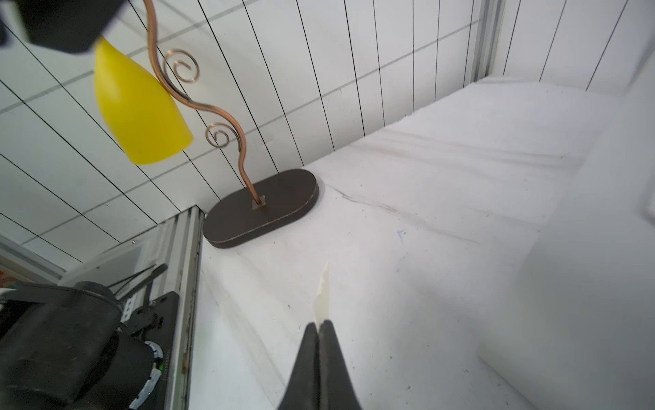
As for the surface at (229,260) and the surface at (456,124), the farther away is the surface at (456,124).
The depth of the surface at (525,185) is 30.0 centimeters.
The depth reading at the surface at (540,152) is 33.1 centimeters.
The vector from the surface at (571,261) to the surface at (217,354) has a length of 32.1 centimeters.
